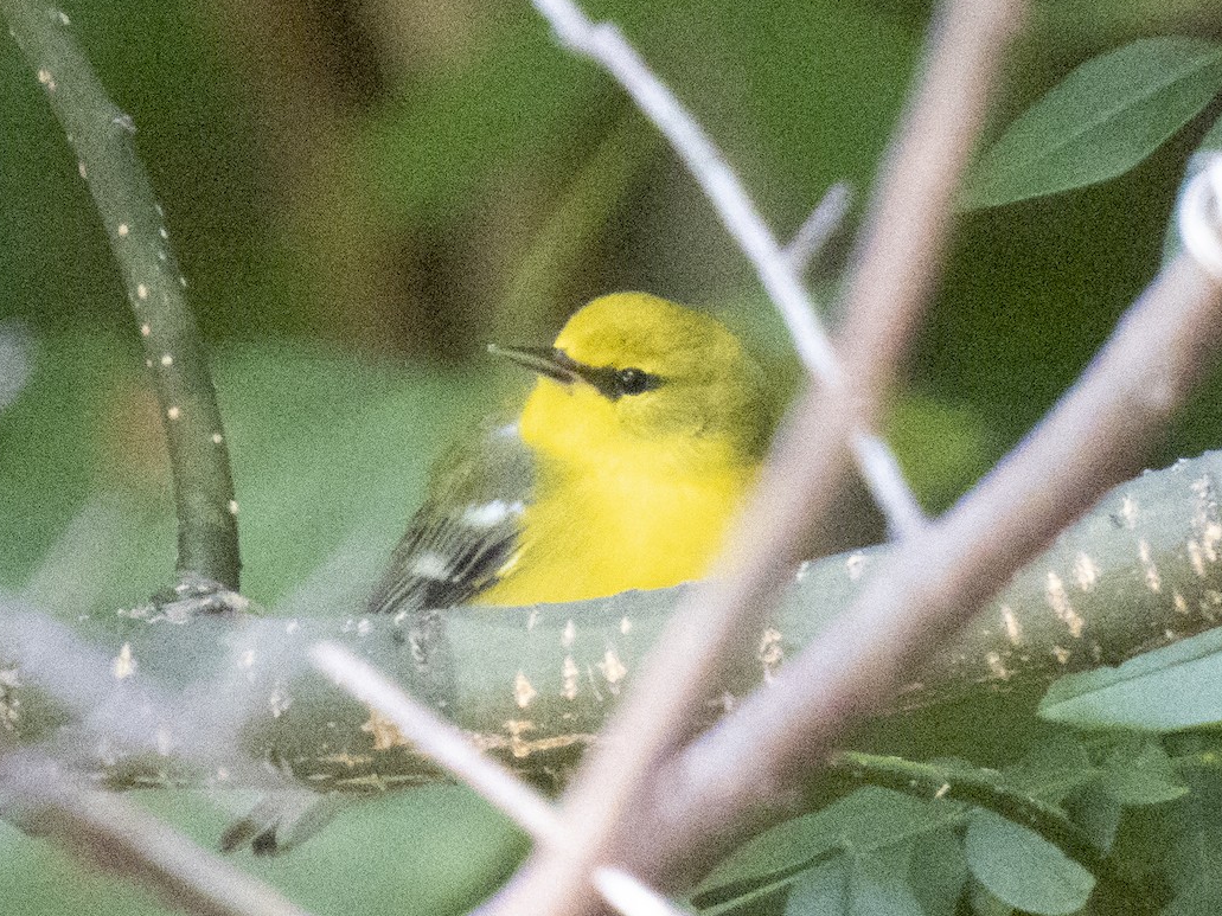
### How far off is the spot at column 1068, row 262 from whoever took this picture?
Around 376 mm.

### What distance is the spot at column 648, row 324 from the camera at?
Around 409 mm.

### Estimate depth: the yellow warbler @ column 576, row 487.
Around 408 mm.

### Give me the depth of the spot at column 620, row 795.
The depth is 187 mm.

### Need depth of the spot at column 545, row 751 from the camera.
It's 288 mm away.

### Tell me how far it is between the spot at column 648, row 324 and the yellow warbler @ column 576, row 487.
I'd say 26 mm.

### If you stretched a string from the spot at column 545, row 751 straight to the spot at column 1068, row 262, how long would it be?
126 mm

